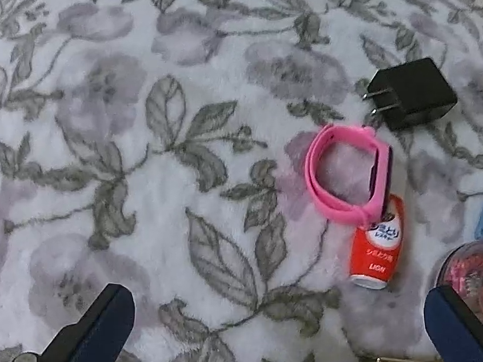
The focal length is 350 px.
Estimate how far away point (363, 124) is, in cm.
23.8
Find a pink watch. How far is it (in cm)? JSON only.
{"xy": [346, 172], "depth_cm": 22.2}
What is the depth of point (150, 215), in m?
0.189
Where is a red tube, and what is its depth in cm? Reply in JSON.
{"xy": [377, 251], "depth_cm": 18.7}
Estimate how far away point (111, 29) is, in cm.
22.8
